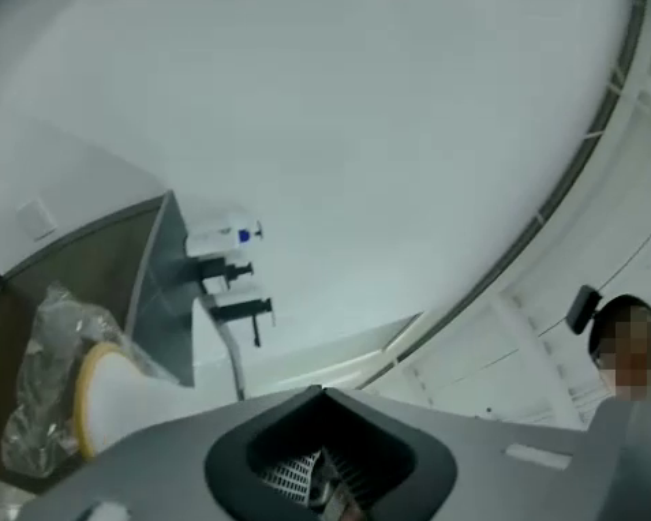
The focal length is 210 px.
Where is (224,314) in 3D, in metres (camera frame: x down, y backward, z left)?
(0.161, -0.580, 0.314)

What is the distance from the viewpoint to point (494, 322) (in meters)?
1.510

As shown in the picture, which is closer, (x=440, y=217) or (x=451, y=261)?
(x=440, y=217)

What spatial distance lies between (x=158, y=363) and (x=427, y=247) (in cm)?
93.2

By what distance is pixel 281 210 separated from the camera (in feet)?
1.623

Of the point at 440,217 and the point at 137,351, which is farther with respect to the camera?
the point at 440,217

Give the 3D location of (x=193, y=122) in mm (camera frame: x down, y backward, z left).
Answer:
(-250, -294, 226)

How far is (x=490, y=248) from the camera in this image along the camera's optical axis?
1.116 metres

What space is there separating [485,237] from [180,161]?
131.2 centimetres

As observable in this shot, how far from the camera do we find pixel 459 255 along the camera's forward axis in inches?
39.58

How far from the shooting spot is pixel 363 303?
3.302ft

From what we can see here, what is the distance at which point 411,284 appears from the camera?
1041 millimetres

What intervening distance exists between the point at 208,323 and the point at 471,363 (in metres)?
2.407

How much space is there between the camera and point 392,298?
108.7cm

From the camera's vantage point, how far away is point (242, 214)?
18.16 inches

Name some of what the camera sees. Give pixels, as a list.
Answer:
- slipper (126, 400)

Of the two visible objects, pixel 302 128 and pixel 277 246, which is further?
pixel 277 246

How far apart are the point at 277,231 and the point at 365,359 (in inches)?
107.61
